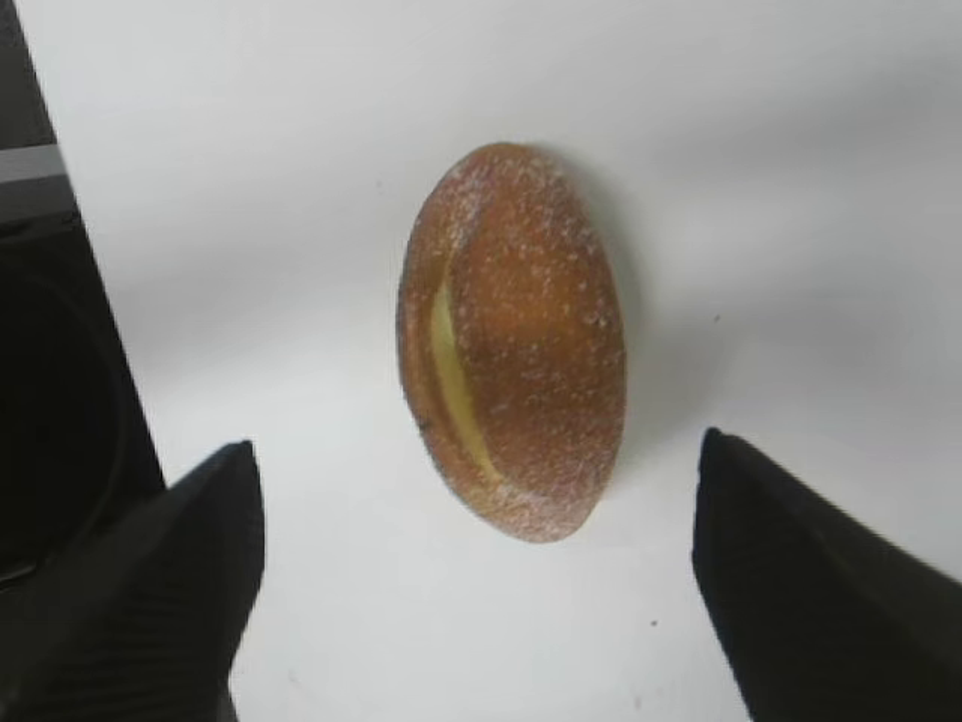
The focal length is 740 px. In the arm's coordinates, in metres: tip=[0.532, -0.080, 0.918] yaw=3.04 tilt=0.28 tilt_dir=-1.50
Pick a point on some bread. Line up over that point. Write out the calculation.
Bread: pixel (508, 316)
Spot straight below the gripper: (485, 388)
Offset right in the image ≈ 0.006 m
Offset up in the image ≈ 0.019 m
Image right, in the arm's axes = (cos(yaw), sin(yaw)) = (cos(3.04), sin(3.04)) = (-0.995, 0.101)
Image up, in the arm's axes = (-sin(yaw), cos(yaw)) = (-0.101, -0.995)
Move = offset right × image right + offset up × image up = 0.006 × (-0.995, 0.101) + 0.019 × (-0.101, -0.995) = (-0.008, -0.018) m
Target = tip + move = (0.532, -0.080) + (-0.008, -0.018) = (0.524, -0.098) m
Length of the move = √((-0.008)² + (-0.018)²) = 0.01970 m
Lined up before the move (within 0.02 m)? 0.01970 < 0.02, so yes
